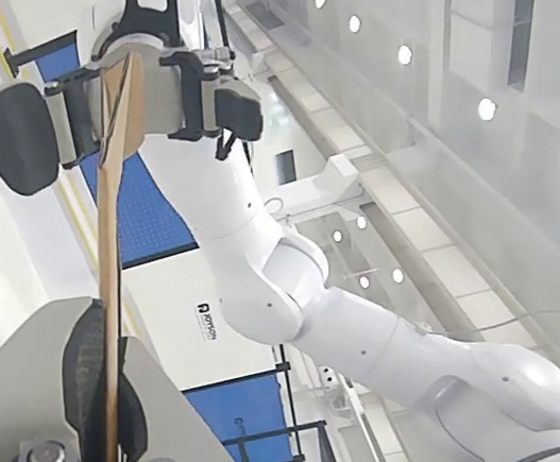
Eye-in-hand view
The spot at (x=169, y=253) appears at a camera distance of 3.64 meters.
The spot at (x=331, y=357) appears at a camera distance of 0.62 meters.
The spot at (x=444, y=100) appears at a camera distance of 6.20 meters.
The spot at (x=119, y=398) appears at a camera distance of 0.10 meters.
